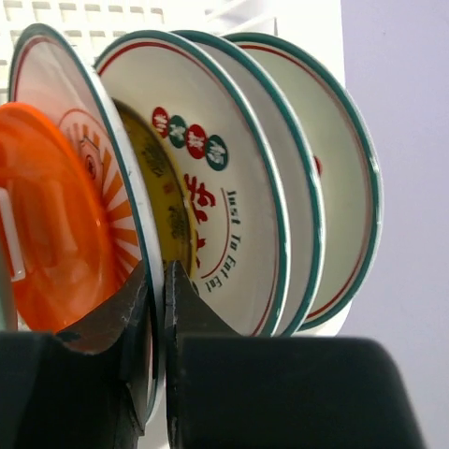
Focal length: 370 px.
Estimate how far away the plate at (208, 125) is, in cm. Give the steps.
True span ≈ 14.9 cm
Opposite edges: (148, 31), (278, 317)
Span in the image = sqrt((278 - 148)^2 + (317 - 31)^2) = 314 px
Distance from the camera = focal length * true span / span in the image = 370 * 14.9 / 314 = 17.6 cm
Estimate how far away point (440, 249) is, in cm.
32.5
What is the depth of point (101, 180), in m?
0.166
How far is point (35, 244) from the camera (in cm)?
22.3
